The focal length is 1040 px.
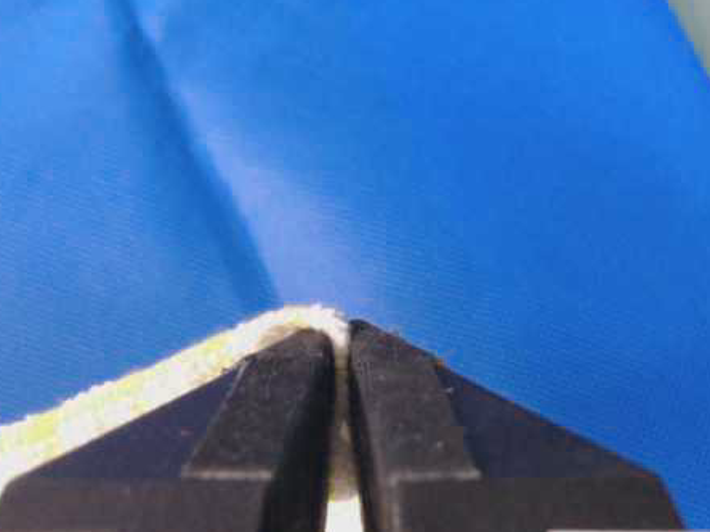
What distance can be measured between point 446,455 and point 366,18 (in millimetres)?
207

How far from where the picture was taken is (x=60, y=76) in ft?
0.909

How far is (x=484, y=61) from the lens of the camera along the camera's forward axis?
0.279 metres

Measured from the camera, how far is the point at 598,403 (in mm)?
247

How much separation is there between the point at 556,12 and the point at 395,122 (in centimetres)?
5.6

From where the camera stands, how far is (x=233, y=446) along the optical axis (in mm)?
98

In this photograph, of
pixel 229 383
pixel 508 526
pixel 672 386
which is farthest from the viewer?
pixel 672 386

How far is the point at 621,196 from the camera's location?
10.47 inches

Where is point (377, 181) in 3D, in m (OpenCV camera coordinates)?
(0.006, -0.021, 0.267)

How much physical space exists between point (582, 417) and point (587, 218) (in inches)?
2.02

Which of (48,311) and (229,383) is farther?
(48,311)

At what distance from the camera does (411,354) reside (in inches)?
5.15

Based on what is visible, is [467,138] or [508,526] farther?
[467,138]

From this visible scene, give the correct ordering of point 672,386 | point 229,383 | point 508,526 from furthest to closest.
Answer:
1. point 672,386
2. point 229,383
3. point 508,526

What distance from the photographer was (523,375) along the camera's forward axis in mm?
249

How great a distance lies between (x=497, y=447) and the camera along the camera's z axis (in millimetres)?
96

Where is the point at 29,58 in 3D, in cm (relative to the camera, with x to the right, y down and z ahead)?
(-8.6, -5.5, 27.9)

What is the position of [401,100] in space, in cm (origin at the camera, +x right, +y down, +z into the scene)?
(1.2, -4.3, 27.5)

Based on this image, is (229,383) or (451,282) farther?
(451,282)

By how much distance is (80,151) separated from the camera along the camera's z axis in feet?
0.884

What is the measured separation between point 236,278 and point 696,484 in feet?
0.394

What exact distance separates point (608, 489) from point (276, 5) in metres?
0.222
